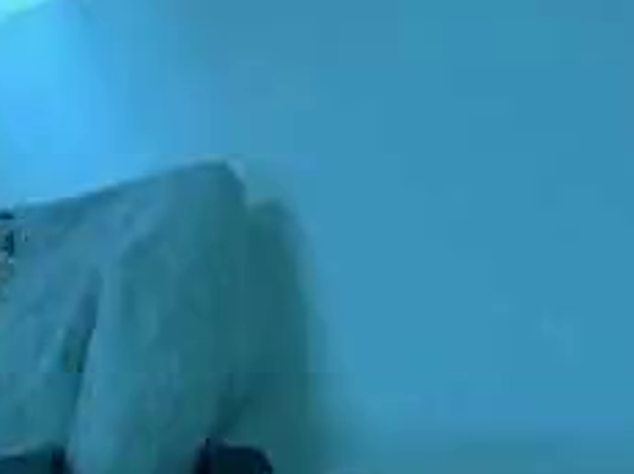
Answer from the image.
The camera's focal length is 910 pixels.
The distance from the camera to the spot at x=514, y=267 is 246 millimetres.
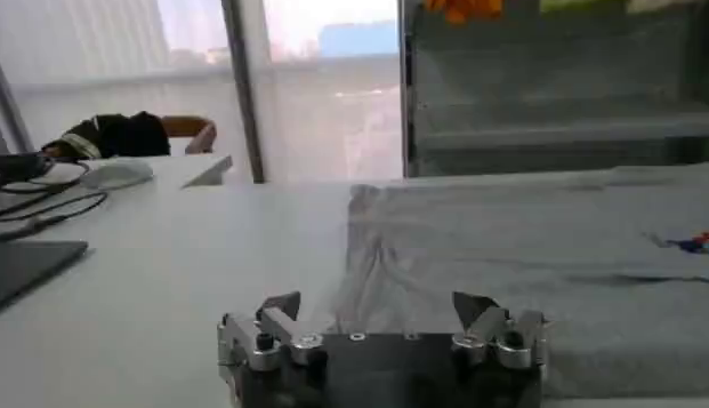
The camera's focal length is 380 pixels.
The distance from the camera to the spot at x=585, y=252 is 308 millimetres.
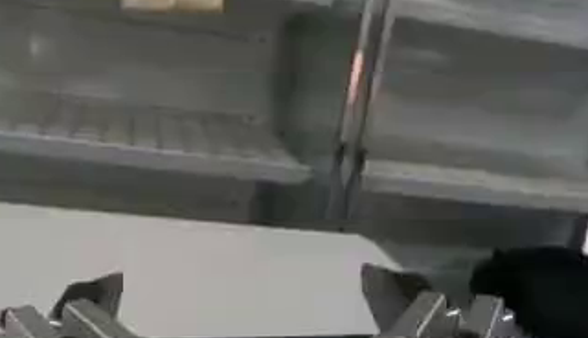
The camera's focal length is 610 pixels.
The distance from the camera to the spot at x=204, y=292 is 515 millimetres.
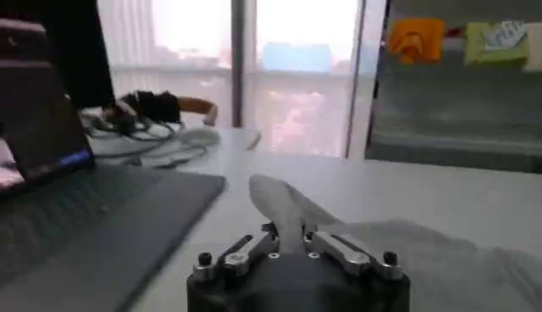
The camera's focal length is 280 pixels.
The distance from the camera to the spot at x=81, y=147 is 486 millimetres.
